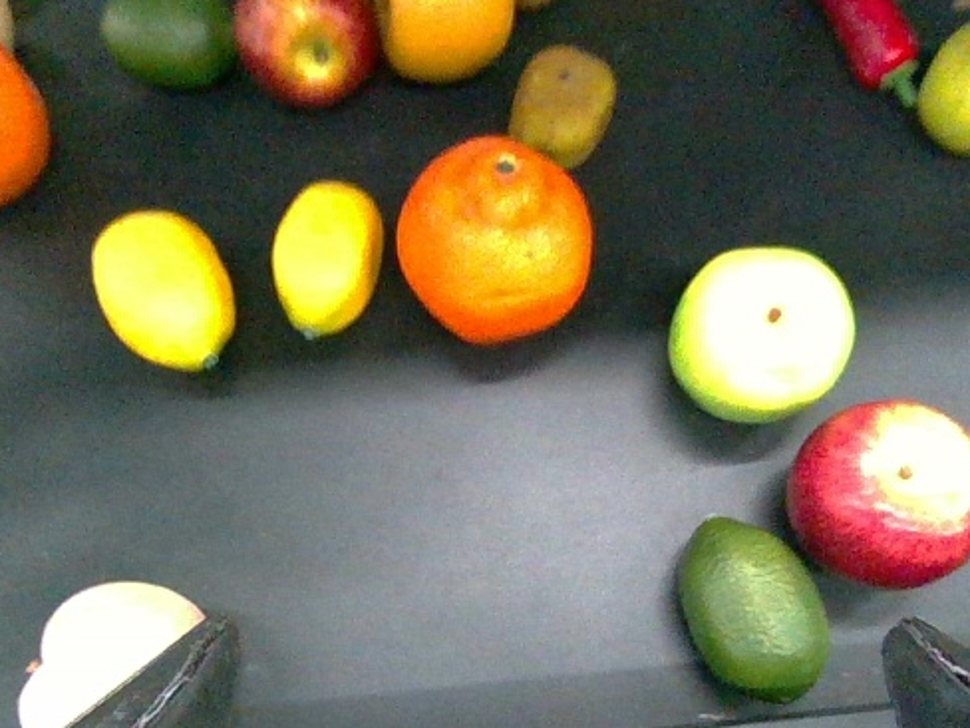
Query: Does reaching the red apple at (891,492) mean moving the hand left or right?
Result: Right
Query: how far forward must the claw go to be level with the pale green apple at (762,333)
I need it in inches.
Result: 10.6 inches
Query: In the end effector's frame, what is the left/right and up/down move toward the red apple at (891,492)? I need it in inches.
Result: Right 6.4 inches; down 4.2 inches
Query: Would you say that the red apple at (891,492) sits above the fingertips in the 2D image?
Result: Yes
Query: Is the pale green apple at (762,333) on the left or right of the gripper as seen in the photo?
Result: Right
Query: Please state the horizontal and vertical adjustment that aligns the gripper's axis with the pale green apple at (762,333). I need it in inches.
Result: Right 4.5 inches; down 2.3 inches
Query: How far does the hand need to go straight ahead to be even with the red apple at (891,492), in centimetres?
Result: 21.1 centimetres
